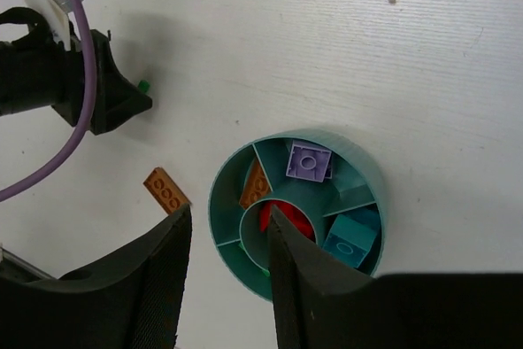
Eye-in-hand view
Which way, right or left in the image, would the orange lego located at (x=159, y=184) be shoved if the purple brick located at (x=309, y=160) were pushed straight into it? left
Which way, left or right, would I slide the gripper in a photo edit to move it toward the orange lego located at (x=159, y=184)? left
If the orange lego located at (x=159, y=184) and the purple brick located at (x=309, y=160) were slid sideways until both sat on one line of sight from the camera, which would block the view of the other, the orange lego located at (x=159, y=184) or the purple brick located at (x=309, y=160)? the purple brick
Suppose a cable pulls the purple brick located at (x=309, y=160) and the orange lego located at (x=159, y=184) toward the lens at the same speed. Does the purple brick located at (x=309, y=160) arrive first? yes
